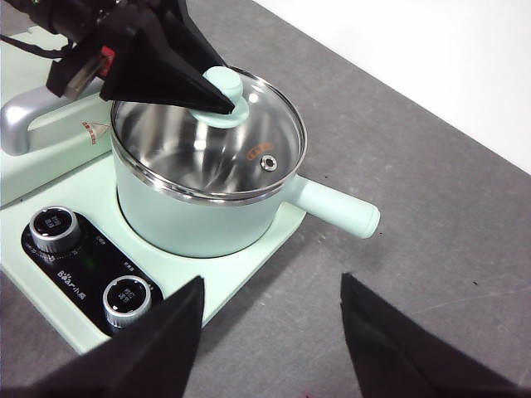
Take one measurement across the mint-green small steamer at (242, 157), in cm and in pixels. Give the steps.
Real size ≈ 14.8 cm
Endpoints: (231, 69), (253, 241)
Size in pixels = √((253 − 231)² + (241 − 69)²) = 173 px
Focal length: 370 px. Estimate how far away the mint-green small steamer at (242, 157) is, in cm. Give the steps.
Depth = focal length × real size ÷ size in pixels = 370 × 14.8 ÷ 173 = 31.7 cm
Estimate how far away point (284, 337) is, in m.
0.362
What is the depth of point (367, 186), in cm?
52.0
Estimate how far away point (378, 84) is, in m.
0.691
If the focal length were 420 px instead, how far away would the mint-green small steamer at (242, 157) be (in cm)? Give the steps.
Depth = focal length × real size ÷ size in pixels = 420 × 14.8 ÷ 173 = 35.9 cm
